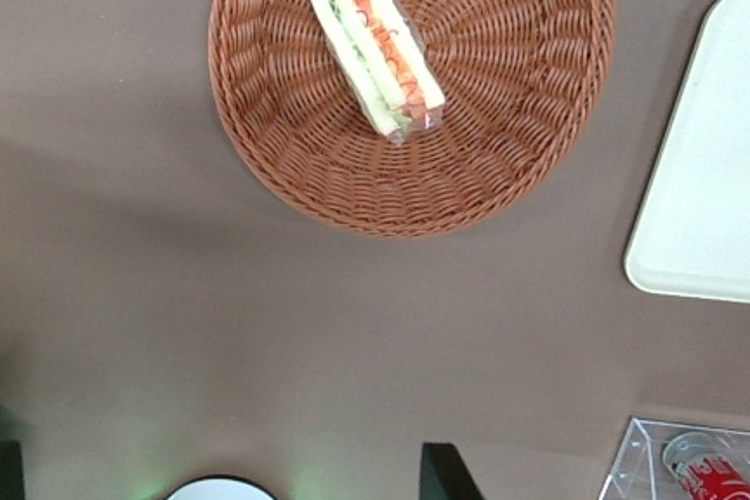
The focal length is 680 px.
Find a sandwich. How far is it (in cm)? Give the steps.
Position in the image: (370, 37)
Edge pixels: (339, 61), (409, 24)
Apparent size = sqrt((409 - 339)^2 + (61 - 24)^2) = 79 px
Real size ≈ 5.3 cm
Distance from the camera = focal length * real size / apparent size = 680 * 5.3 / 79 = 45.6 cm
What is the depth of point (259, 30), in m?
0.530
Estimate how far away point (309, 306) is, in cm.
64.3
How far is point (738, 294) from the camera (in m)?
0.611
